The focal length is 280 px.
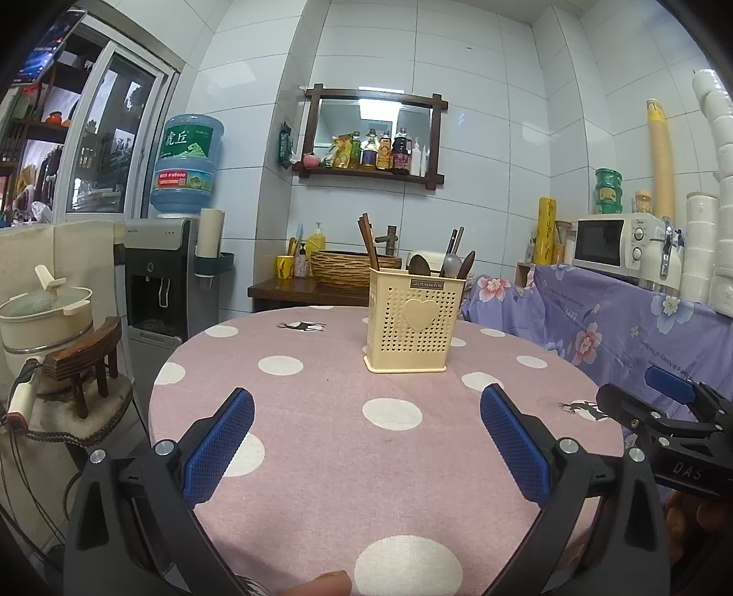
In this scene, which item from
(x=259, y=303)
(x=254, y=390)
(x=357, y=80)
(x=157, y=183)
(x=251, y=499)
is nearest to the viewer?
(x=251, y=499)

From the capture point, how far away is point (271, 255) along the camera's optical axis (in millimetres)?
1239

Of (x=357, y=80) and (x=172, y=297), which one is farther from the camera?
(x=357, y=80)

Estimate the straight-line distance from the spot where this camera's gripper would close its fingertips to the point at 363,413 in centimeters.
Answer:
20.9

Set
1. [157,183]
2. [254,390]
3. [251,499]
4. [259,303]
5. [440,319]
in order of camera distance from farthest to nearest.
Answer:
[259,303] > [157,183] > [440,319] > [254,390] > [251,499]

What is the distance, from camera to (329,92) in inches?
47.61

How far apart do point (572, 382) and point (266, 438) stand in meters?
0.519

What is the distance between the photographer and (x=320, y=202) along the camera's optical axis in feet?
4.578

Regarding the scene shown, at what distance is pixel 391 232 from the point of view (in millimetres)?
1341

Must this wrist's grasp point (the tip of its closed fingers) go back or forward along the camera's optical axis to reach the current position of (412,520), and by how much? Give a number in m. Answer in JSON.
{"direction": "forward", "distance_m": 0.039}

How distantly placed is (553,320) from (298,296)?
1073mm

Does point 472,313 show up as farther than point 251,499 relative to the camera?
Yes

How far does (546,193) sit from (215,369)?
1.811 metres

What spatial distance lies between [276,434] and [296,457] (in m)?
0.040

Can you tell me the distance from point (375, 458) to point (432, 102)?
5.364 ft

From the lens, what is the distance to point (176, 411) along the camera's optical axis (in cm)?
25.4

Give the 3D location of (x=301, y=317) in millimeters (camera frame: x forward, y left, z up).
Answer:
(683, 163, -25)

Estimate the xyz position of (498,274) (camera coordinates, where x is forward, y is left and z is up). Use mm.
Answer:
(1469, -742, 187)

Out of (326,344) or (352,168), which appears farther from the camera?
(352,168)

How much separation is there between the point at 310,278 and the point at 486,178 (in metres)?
1.103

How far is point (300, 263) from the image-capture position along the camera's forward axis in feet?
4.319

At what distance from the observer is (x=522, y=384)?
41.4 centimetres

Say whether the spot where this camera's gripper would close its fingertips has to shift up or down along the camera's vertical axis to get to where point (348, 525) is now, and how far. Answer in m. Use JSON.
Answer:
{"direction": "down", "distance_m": 0.126}

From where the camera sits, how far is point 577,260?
1.019m

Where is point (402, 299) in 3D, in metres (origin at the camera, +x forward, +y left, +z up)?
(0.408, -0.050, 0.012)

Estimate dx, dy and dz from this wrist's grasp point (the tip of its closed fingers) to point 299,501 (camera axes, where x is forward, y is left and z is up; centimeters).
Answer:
(5.0, 5.4, -11.9)

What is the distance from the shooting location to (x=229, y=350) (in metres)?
0.445
